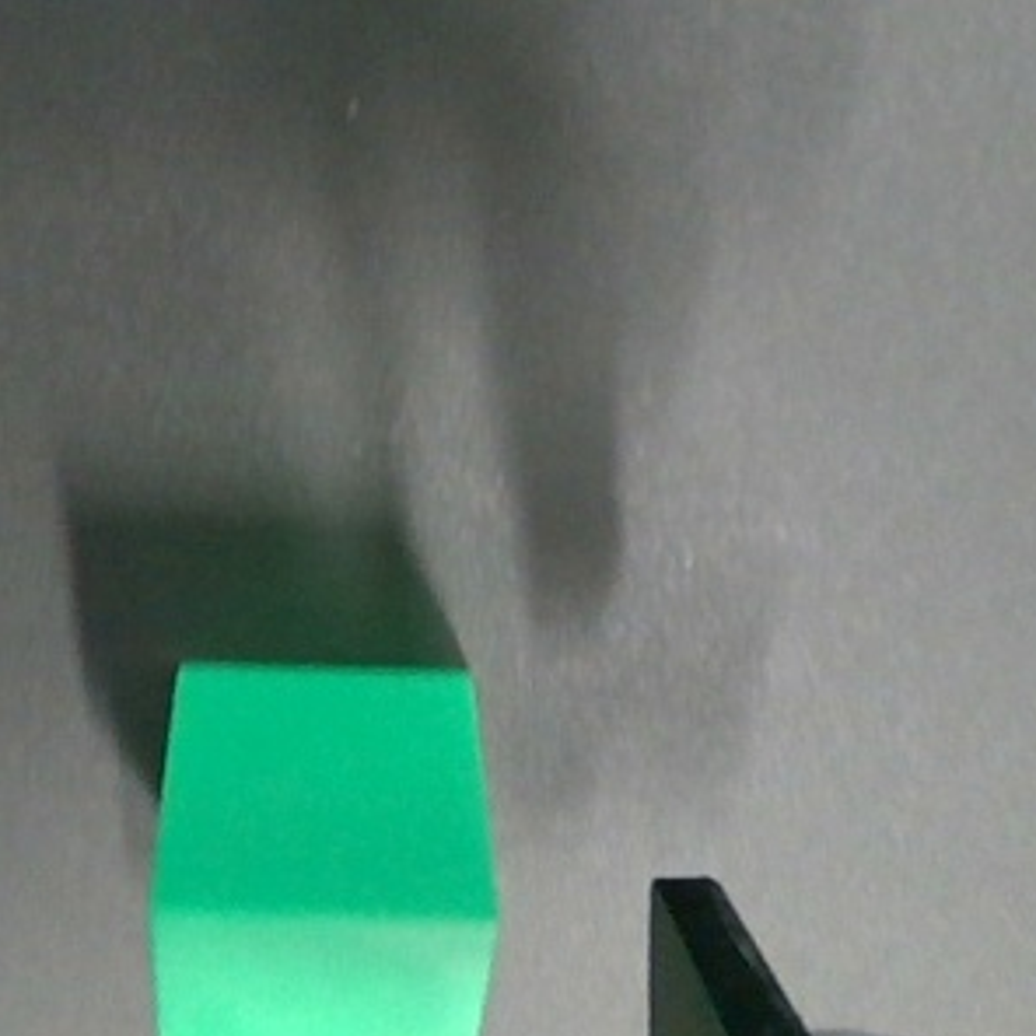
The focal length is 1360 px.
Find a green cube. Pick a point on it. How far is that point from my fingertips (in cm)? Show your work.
Where the fingertips would meet: pixel (258, 972), depth ≈ 16.4 cm
Green cube: pixel (320, 866), depth ≈ 13.8 cm
Forward = object depth - fingertip depth = 13.8 - 16.4 = -2.6 cm
Right of the fingertips ≈ 0.8 cm
Down from the fingertips ≈ -2.1 cm
Total distance = sqrt(forward^2 + right^2 + down^2) = sqrt((-2.6)^2 + 0.8^2 + (-2.1)^2) = 3.4 cm
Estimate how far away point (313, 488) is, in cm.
14.2
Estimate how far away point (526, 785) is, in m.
0.170
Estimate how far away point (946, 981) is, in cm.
19.5
